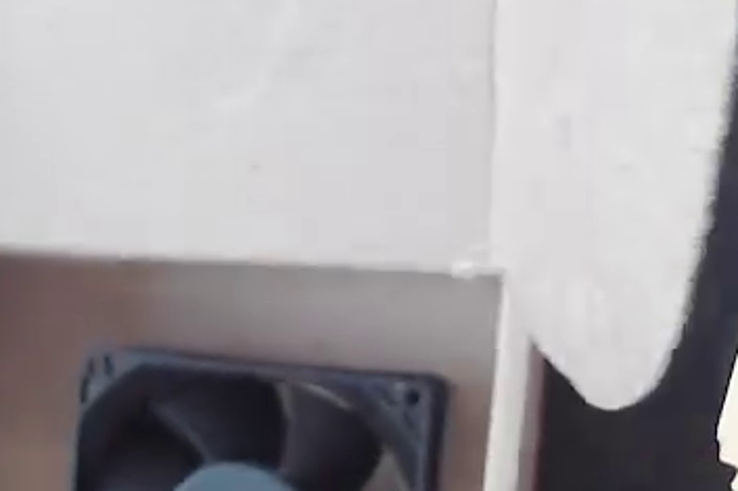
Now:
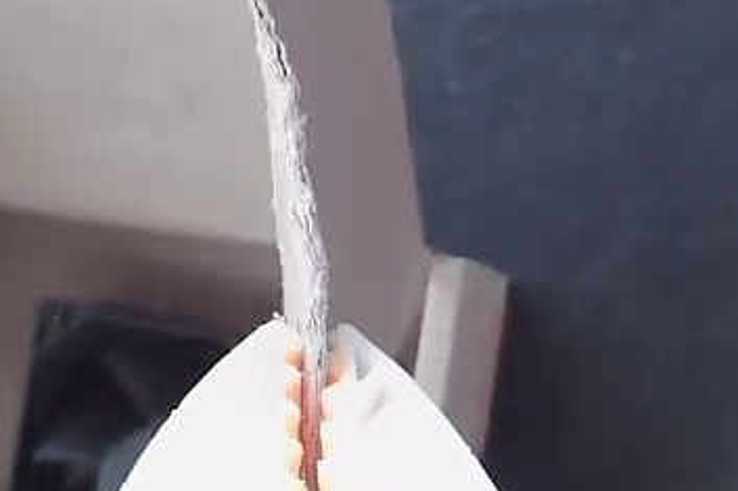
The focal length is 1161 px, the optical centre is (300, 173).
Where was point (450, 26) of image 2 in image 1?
hidden
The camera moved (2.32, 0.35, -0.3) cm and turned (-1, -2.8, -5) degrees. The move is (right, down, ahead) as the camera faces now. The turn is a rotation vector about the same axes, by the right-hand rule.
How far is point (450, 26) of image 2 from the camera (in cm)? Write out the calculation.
In image 1: hidden, so can't triangulate
Estimated depth ~ 31.1 cm
